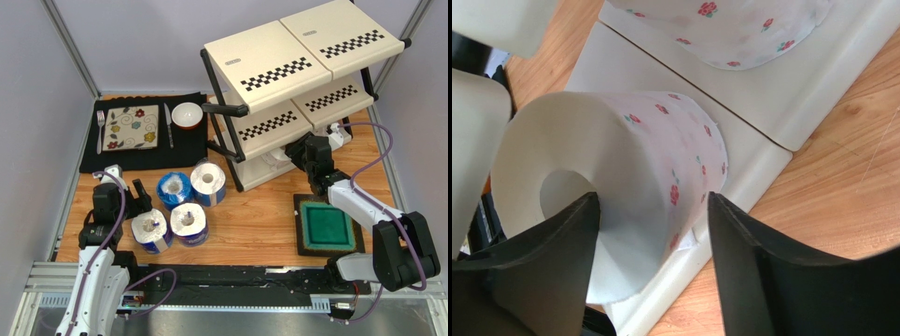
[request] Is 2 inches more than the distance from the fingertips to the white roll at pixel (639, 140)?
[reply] yes
